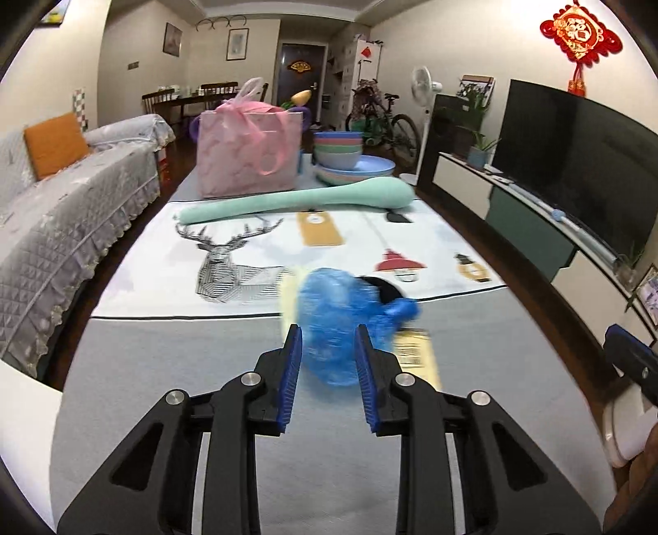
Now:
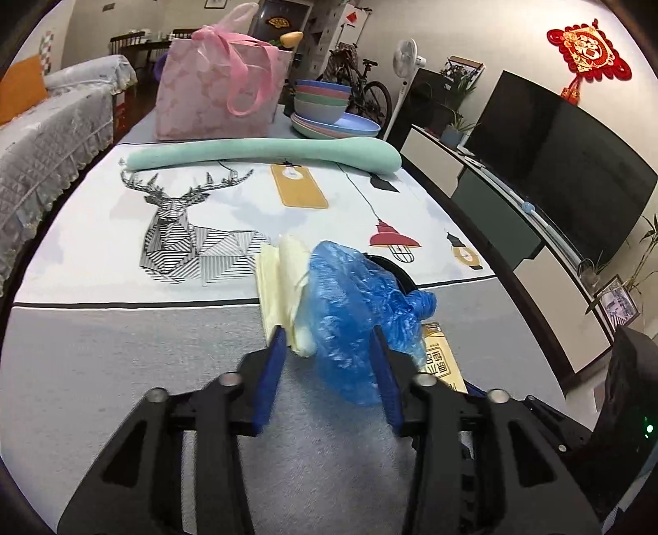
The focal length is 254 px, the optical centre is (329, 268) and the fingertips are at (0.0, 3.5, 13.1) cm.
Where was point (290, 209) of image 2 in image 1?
[310, 248]
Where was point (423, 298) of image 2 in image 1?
[402, 306]
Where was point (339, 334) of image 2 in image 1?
[320, 337]
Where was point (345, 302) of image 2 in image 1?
[327, 313]
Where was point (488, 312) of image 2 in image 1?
[488, 318]
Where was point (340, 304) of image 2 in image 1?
[322, 314]
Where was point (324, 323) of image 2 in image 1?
[309, 329]
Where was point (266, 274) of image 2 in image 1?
[287, 296]
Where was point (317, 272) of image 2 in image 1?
[307, 288]
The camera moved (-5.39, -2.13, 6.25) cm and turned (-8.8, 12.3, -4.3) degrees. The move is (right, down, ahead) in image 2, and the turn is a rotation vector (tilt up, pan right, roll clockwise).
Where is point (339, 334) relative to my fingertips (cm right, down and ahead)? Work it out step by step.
In image 1: (320, 337)
Lens distortion: small
Corrected for the turn = (320, 337) rotated by (8.8, -12.3, 4.3) degrees = (261, 295)
Shift in x = 261 − 339 = -78 px
Pixels from centre = 261 − 329 = -68 px
Depth = (focal length × move right − pixels from centre × move ahead) ÷ shift = (254 × (-5.39) − (-68) × 6.25) ÷ (-78) = (-1369.06 − (-425)) ÷ (-78) = -944.06 ÷ (-78) = 12.1 cm
Right of the camera = (x − centre x) × depth ÷ focal length = (339 − 329) × 12.1 ÷ 254 = 0.5 cm
Down from the camera = (y − centre y) × depth ÷ focal length = (334 − 268) × 12.1 ÷ 254 = 3.1 cm
Offset = (right, down, depth) − fingertips = (0.5, 3.1, 12.1) − (0.0, 3.5, 13.1) = (0.5, -0.4, -1.0) cm
If I closed now, would that point be between the fingertips? yes
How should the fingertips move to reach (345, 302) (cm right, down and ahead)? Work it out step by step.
In image 1: (327, 313)
Lens distortion: small
Corrected for the turn = (327, 313) rotated by (8.8, -12.3, 4.3) degrees = (270, 272)
Shift in x = 270 − 345 = -75 px
Pixels from centre = 270 − 329 = -59 px
Depth = (focal length × move right − pixels from centre × move ahead) ÷ shift = (254 × (-5.39) − (-59) × 6.25) ÷ (-75) = (-1369.06 − (-368.75)) ÷ (-75) = -1000.31 ÷ (-75) = 13.3 cm
Right of the camera = (x − centre x) × depth ÷ focal length = (345 − 329) × 13.3 ÷ 254 = 0.8 cm
Down from the camera = (y − centre y) × depth ÷ focal length = (302 − 268) × 13.3 ÷ 254 = 1.8 cm
Offset = (right, down, depth) − fingertips = (0.8, 1.8, 13.3) − (0.0, 3.5, 13.1) = (0.8, -1.7, 0.2) cm
If I closed now, would that point be between the fingertips? maybe
